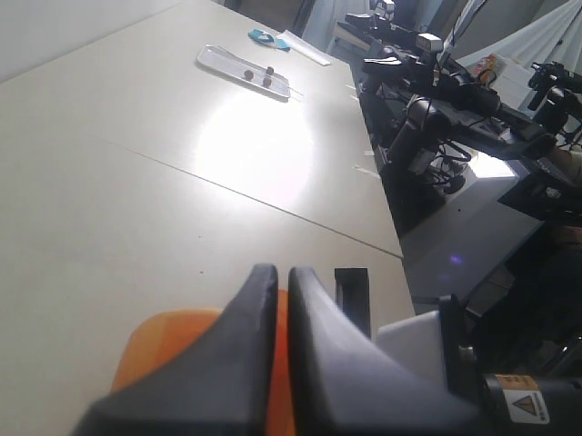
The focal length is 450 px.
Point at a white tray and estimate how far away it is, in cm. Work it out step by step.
Pixel: (215, 58)
Opposite edges: (200, 51), (289, 91)
Span in the image = sqrt((289 - 200)**2 + (91 - 51)**2) = 98 px
Physical span ~ 29.3 cm
Depth = focal length * physical span / span in the image = 450 * 29.3 / 98 = 134.5 cm
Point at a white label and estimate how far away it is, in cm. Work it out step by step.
Pixel: (526, 404)
Opposite edges: (507, 406), (546, 406)
Span in the image = 546 - 507 = 39 px
Physical span ~ 1.8 cm
Depth = focal length * physical span / span in the image = 450 * 1.8 / 39 = 20.8 cm
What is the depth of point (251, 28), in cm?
194.2
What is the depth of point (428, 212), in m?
1.49
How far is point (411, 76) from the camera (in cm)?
100.8
